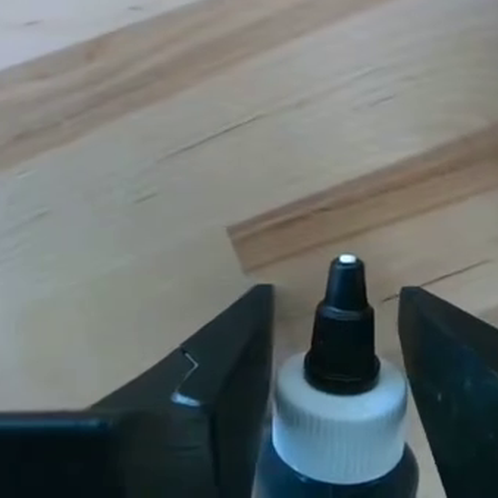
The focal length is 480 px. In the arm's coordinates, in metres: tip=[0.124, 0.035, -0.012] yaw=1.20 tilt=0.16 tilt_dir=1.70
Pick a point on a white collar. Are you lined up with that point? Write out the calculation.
White collar: at (340, 409)
Where the gripper would land: (347, 313)
Offset right in the image ≈ -0.007 m
Offset up in the image ≈ -0.006 m
Image right, in the arm's axes = (cos(yaw), sin(yaw)) = (cos(1.20), sin(1.20)) = (0.362, 0.932)
Image up, in the arm's axes = (-sin(yaw), cos(yaw)) = (-0.932, 0.362)
Move = offset right × image right + offset up × image up = -0.007 × (0.362, 0.932) + (-0.006) × (-0.932, 0.362) = (0.003, -0.009) m
New position = tip + move = (0.124, 0.035) + (0.003, -0.009) = (0.127, 0.026) m
Distance to move = √(0.003² + (-0.009)²) = 0.009 m
Lined up (within 0.02 m)? 0.009 < 0.02, so yes
